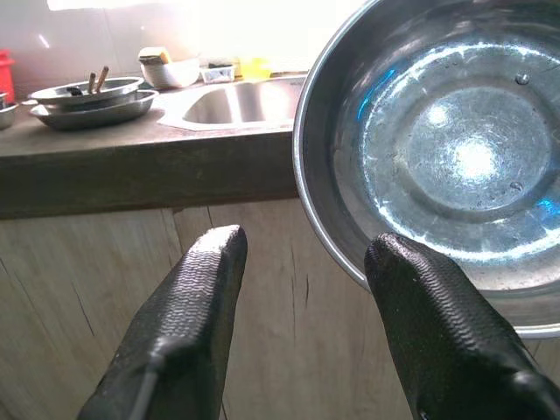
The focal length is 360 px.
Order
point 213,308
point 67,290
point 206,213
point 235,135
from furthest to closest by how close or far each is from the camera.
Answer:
point 67,290, point 206,213, point 235,135, point 213,308

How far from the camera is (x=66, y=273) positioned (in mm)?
524

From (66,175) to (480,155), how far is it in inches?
17.25

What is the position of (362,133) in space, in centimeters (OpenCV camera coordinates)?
(4.1, -4.0, 18.4)

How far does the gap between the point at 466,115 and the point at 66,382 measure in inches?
30.39

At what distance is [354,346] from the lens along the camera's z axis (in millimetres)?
601

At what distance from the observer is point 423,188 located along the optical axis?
179mm

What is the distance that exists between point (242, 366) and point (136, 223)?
31.8cm

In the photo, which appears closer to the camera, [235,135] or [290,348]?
[235,135]

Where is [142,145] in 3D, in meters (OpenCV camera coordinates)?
(-0.163, -0.076, 0.412)

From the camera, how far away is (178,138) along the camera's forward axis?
417 millimetres

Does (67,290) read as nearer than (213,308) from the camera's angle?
No

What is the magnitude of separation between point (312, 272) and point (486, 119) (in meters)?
0.380

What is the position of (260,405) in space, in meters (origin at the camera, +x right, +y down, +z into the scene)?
(-0.043, 0.372, 0.682)

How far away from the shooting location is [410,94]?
17.9 cm

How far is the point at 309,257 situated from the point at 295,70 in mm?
582

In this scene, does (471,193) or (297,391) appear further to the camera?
(297,391)

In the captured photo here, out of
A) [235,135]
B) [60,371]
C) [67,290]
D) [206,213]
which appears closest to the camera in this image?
[235,135]

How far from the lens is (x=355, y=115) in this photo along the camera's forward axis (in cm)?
18.3

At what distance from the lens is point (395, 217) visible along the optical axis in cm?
17.9

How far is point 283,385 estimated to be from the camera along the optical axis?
2.137 ft

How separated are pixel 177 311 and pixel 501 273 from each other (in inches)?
5.94

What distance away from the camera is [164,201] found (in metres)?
0.451
